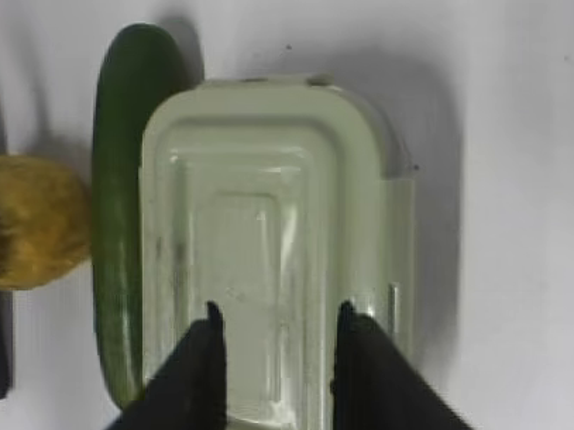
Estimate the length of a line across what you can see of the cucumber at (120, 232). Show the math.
Physical size: about 15.0 cm
Opposite edges: (100, 362), (152, 26)
Apparent size = sqrt((152 - 100)^2 + (362 - 26)^2) = 340 px
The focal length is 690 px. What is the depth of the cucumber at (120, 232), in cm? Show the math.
Distance from the camera = focal length * physical size / apparent size = 690 * 15.0 / 340 = 30.4 cm
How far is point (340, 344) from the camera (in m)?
0.106
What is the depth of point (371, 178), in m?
0.210
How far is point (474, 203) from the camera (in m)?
0.250
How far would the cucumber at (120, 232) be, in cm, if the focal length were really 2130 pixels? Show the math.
Distance from the camera = focal length * physical size / apparent size = 2130 * 15.0 / 340 = 94.0 cm
